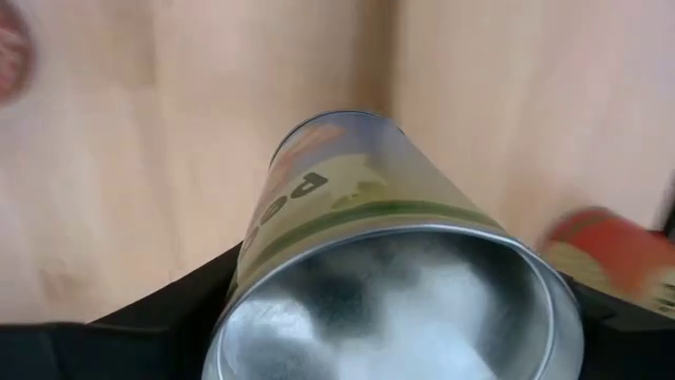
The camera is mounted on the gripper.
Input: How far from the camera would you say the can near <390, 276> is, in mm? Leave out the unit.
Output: 89
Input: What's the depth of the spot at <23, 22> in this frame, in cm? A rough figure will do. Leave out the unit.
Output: 18
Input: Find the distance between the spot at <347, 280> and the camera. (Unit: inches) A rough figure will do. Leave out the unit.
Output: 3
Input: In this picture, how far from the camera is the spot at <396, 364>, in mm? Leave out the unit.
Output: 93
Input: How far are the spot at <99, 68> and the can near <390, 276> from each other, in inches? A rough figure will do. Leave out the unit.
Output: 8
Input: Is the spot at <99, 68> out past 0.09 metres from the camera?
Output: Yes
